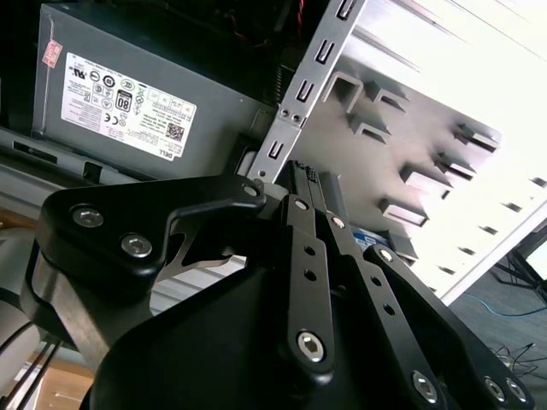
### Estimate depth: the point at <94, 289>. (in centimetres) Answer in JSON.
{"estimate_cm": 7.3}

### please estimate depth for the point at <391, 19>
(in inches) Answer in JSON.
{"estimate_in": 12.3}

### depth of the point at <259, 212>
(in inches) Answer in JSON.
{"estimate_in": 4.7}

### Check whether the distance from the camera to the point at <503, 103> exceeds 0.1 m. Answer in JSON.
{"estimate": true}

